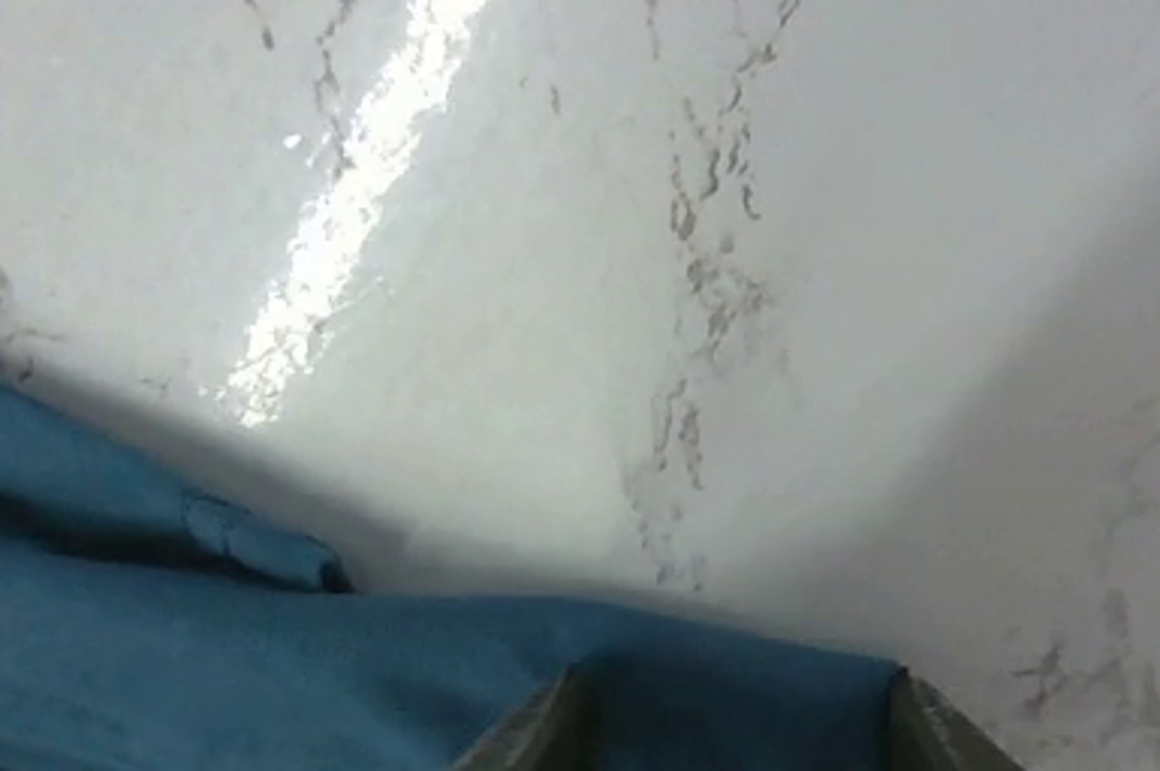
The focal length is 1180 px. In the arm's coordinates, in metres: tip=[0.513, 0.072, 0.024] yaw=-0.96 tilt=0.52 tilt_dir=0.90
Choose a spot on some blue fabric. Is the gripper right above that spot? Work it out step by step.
Blue fabric: at (97, 694)
Where the gripper would land: (737, 703)
Error right in the image ≈ -0.085 m
Error up in the image ≈ -0.001 m
Image right, in the arm's axes = (cos(yaw), sin(yaw)) = (cos(-0.96), sin(-0.96)) = (0.574, -0.819)
Image up, in the arm's axes = (-sin(yaw), cos(yaw)) = (0.819, 0.574)
Move = error right × image right + error up × image up = -0.085 × (0.574, -0.819) + (-0.001) × (0.819, 0.574) = (-0.050, 0.069) m
New position = tip + move = (0.513, 0.072) + (-0.050, 0.069) = (0.463, 0.141) m
Length of the move = √((-0.050)² + 0.069²) = 0.085 m
Lined up (within 0.02 m)? 0.085 ≥ 0.02, so no
